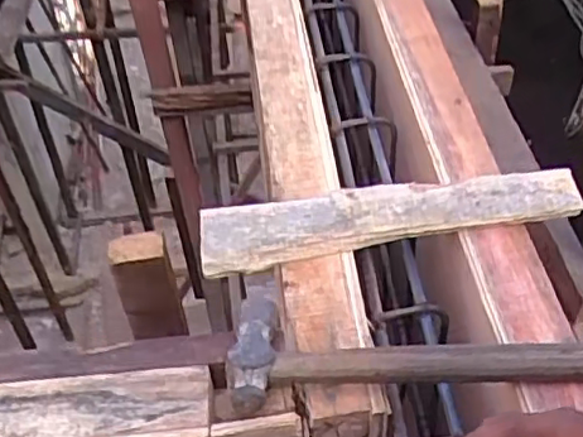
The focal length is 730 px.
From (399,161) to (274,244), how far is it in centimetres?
26.9

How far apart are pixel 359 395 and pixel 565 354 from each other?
16.3 centimetres

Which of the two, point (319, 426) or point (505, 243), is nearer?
point (319, 426)

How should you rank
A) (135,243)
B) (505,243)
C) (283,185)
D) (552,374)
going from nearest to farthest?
(552,374), (505,243), (283,185), (135,243)

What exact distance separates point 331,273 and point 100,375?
208mm

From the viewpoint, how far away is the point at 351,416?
54.5cm

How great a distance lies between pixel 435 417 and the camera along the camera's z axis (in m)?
0.75

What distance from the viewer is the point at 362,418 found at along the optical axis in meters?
0.55

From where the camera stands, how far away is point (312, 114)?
0.83 metres

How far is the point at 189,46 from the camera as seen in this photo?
2.48 meters

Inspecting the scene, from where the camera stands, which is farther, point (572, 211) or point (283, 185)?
point (283, 185)

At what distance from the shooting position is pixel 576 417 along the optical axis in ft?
1.41

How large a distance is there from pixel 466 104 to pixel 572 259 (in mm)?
396

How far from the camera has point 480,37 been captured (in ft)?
5.13

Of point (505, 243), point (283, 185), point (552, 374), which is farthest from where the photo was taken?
point (283, 185)

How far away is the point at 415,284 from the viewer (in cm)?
80.8

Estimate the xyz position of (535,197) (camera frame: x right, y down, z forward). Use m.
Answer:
(0.231, -0.020, 0.678)

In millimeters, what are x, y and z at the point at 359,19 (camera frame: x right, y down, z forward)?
(98, -275, 1063)

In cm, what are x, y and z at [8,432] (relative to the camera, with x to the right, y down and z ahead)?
(-20.3, 15.6, 54.4)

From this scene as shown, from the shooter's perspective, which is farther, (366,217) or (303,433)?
(366,217)

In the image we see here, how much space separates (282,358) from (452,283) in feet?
0.80

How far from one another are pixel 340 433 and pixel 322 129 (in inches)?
14.51

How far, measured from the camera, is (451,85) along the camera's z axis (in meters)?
0.86
